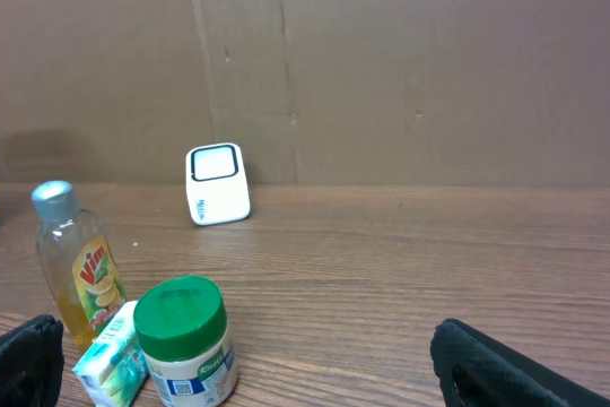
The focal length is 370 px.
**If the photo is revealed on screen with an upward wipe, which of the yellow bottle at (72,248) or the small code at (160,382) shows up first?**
the small code

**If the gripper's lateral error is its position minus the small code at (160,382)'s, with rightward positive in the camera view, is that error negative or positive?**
positive

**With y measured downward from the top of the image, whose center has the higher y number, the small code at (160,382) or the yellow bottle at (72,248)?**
the small code

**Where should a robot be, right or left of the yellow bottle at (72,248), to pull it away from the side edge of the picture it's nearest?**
right

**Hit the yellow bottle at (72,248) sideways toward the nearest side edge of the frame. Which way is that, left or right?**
left

